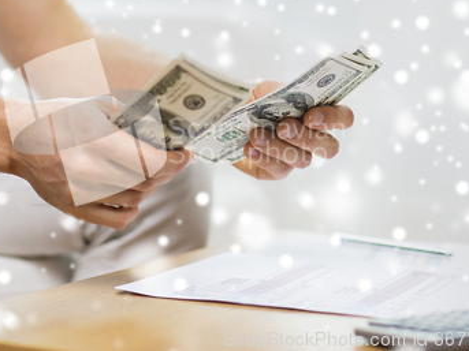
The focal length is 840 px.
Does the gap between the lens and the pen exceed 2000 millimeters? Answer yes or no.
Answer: no
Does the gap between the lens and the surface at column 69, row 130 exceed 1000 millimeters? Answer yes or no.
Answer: no
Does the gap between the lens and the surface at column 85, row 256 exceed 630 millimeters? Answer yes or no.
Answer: yes
